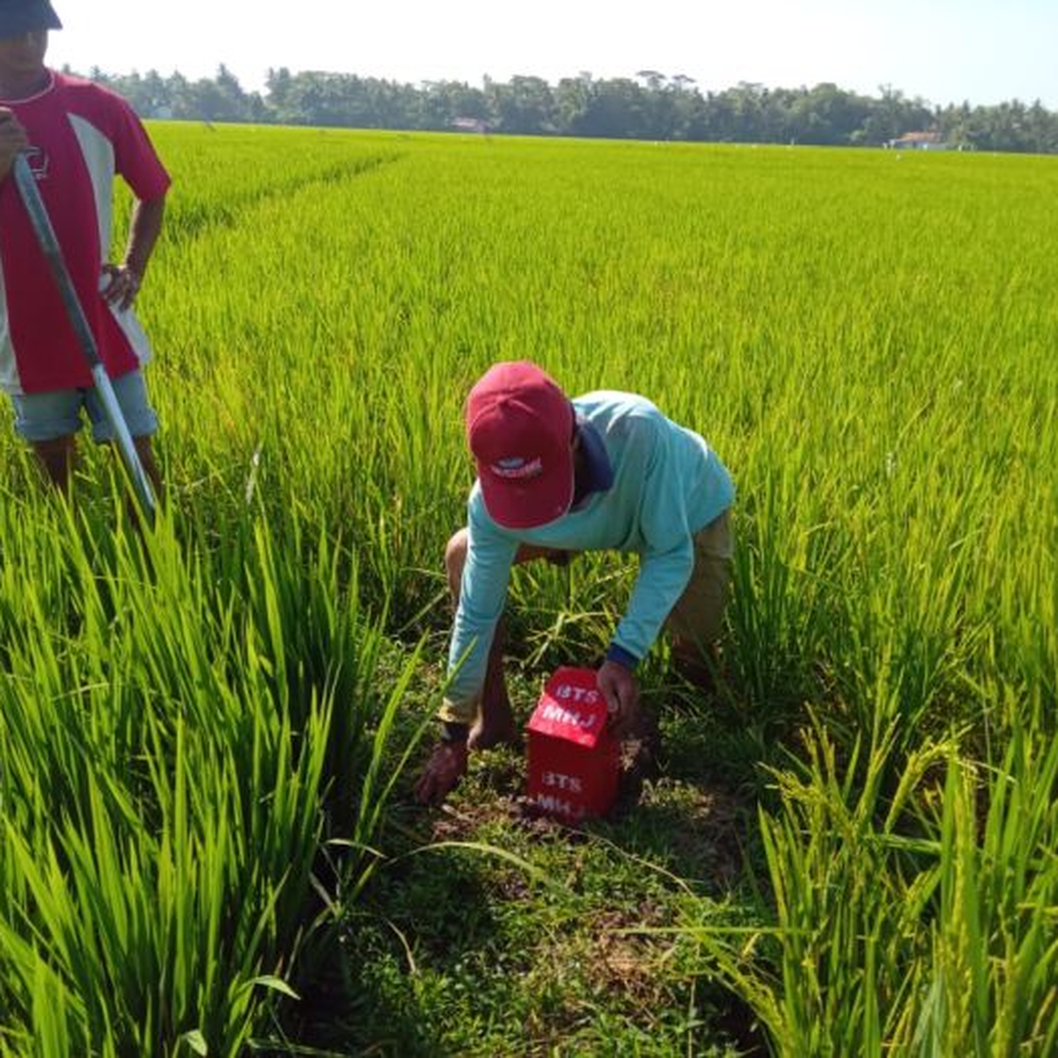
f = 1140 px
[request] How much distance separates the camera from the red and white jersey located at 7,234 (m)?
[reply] 2.40
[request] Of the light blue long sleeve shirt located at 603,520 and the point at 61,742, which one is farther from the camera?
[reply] light blue long sleeve shirt located at 603,520
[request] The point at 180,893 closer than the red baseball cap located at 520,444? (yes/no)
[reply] yes
